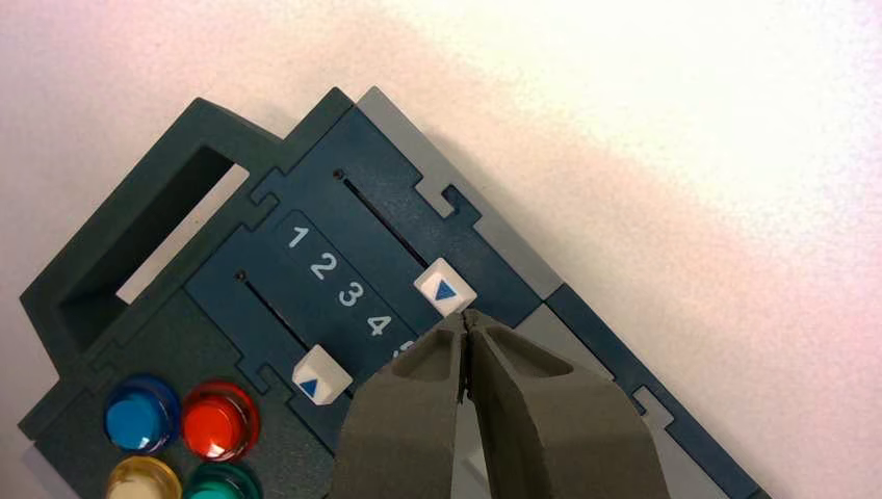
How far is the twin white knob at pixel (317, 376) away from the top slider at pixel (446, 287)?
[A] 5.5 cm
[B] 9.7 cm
[A]
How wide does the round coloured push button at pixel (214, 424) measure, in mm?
27 mm.
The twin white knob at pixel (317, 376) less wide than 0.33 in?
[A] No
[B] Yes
[A]
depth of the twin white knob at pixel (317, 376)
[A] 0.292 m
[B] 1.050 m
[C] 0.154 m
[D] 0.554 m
[C]
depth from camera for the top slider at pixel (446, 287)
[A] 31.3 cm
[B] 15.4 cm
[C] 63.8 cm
[B]
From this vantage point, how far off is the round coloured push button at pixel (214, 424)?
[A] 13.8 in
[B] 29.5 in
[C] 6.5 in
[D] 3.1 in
[C]
